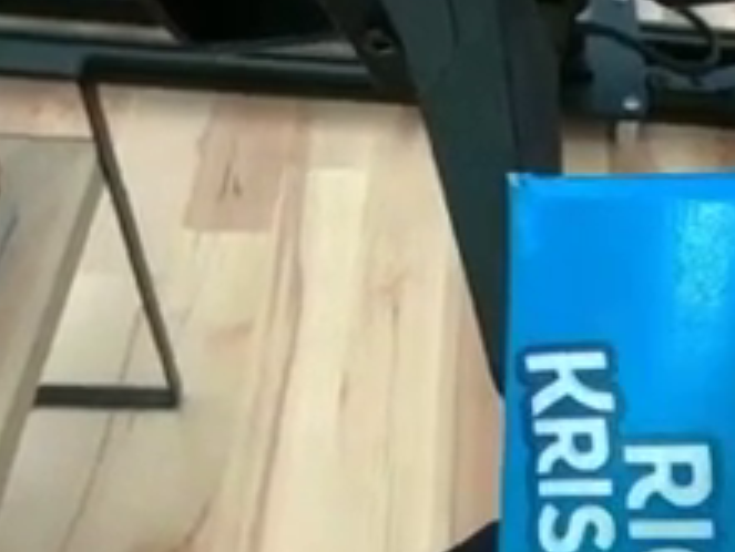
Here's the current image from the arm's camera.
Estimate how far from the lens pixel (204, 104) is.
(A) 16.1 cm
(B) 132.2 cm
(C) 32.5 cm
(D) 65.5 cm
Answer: D
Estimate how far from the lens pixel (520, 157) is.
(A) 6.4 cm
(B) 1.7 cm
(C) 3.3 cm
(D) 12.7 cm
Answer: D
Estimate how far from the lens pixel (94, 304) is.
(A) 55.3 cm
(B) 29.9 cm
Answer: A
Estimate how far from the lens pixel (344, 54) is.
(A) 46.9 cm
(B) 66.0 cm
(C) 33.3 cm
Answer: B
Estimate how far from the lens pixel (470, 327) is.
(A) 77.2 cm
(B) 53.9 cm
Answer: B
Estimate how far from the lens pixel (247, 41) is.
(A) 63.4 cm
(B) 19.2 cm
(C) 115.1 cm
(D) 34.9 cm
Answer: B
